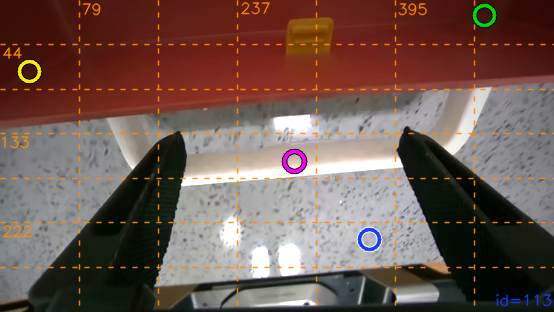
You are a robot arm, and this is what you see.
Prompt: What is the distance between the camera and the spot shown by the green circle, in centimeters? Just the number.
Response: 12.7

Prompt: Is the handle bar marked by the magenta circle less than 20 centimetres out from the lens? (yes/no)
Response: yes

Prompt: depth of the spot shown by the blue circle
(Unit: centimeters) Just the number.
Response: 21.5

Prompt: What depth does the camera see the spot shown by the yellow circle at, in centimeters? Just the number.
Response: 10.1

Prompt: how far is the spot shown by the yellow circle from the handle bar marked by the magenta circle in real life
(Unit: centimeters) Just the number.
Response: 10.8

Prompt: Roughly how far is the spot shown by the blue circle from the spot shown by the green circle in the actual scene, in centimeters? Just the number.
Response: 15.8

